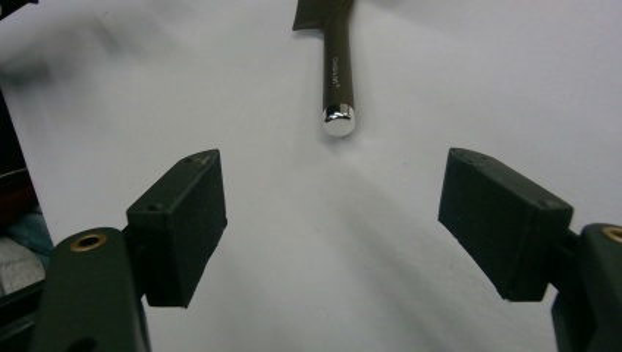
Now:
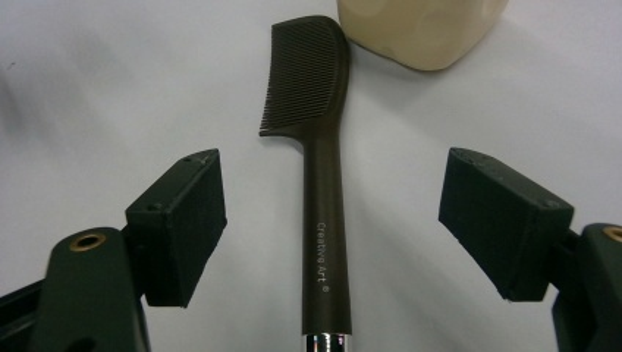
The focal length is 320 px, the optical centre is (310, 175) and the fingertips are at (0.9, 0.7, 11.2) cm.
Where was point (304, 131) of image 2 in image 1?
[323, 18]
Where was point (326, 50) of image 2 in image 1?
out of view
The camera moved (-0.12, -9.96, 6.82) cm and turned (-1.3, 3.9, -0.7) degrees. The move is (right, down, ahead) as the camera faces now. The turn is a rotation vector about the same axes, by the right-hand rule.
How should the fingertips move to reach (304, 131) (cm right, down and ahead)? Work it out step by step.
Same point in image 1: (323, 18)
Lens distortion: small
Corrected for the turn = (323, 18) rotated by (1.3, -3.9, 0.7) degrees = (303, 9)
Shift in y = 9 - 131 = -122 px
Pixels from centre = 9 - 175 = -166 px
Depth = (focal length * move down - pixels from centre * move ahead) / shift = (320 * (-9.96) - (-166) * 6.82) / (-122) = (-3187.2 - (-1132.12)) / (-122) = -2055.08 / (-122) = 16.8 cm
Right of the camera = (x - centre x) * depth / focal length = (304 - 310) * 16.8 / 320 = -0.3 cm
Down from the camera = (y - centre y) * depth / focal length = (131 - 175) * 16.8 / 320 = -2.3 cm
From the fingertips = (right, down, depth) - fingertips = (-0.3, -2.3, 16.8) - (0.9, 0.7, 11.2) = (-1.2, -3.0, 5.6) cm
Between the fingers? no
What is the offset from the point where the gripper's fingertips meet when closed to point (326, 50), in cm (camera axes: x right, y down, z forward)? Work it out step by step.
Same point in image 1: out of view, so can't triangulate
Depth ≈ 20.4 cm
Right of the camera = (x - centre x) * depth / focal length = (326 - 310) * 20.4 / 320 = 1.0 cm
Down from the camera = (y - centre y) * depth / focal length = (50 - 175) * 20.4 / 320 = -8.0 cm
From the fingertips = (right, down, depth) - fingertips = (1.0, -8.0, 20.4) - (0.9, 0.7, 11.2) = (0.1, -8.7, 9.2) cm
Between the fingers? no
